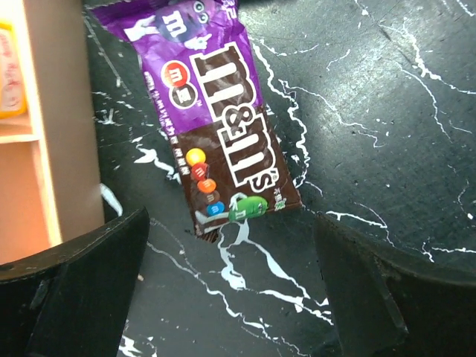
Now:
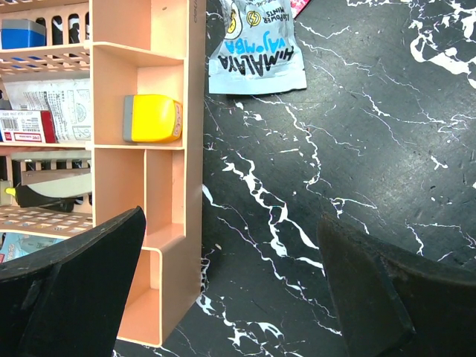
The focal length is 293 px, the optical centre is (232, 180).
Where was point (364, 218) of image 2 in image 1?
hidden
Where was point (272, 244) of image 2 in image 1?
[224, 273]
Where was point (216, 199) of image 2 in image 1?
[127, 209]
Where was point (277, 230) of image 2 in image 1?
[231, 256]
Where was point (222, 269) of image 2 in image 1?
[148, 305]
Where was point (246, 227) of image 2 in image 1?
[182, 251]
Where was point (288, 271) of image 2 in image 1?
[247, 307]
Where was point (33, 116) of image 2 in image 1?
out of view
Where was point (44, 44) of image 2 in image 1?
out of view
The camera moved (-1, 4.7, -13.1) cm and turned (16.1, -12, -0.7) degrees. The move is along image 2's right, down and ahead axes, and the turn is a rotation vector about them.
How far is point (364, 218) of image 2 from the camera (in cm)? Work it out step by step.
In image 1: hidden, so can't triangulate
Depth by eye ≈ 26.8 cm
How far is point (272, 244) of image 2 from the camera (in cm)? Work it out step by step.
In image 1: (224, 273)
Lens distortion: small
Without the rotation = (224, 273) rotated by (-16.1, 12, 0.7) degrees = (288, 379)
Disparity in y = 379 − 244 = 135 px
Pixels from centre = 379 − 180 = 199 px
Depth = (focal length × move down − pixels from centre × move ahead) ÷ disparity = (293 × 4.7 − 199 × (-13.1)) ÷ 135 = (1377.1 − (-2606.9)) ÷ 135 = 3984 ÷ 135 = 29.5 cm
